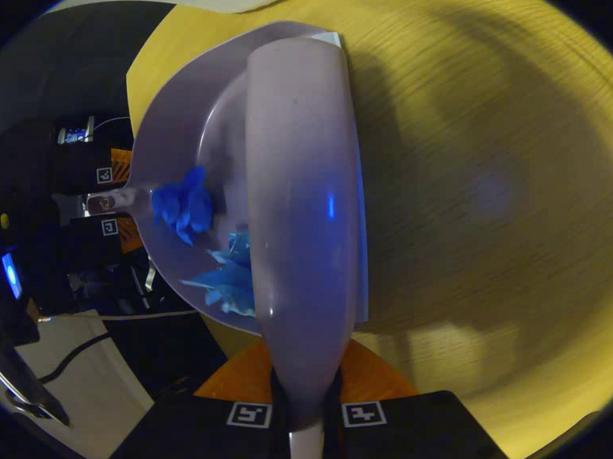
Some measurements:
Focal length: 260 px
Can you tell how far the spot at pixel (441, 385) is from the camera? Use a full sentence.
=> From where the picture was taken, the spot at pixel (441, 385) is about 0.146 m away.
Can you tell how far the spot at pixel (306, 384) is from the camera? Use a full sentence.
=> From where the picture was taken, the spot at pixel (306, 384) is about 0.085 m away.
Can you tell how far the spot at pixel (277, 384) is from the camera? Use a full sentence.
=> From where the picture was taken, the spot at pixel (277, 384) is about 0.088 m away.
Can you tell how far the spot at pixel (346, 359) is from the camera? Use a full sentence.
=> From where the picture was taken, the spot at pixel (346, 359) is about 0.104 m away.
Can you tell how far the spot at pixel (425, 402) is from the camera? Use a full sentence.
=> From where the picture was taken, the spot at pixel (425, 402) is about 0.061 m away.
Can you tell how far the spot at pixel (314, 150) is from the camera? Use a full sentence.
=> From where the picture was taken, the spot at pixel (314, 150) is about 0.083 m away.
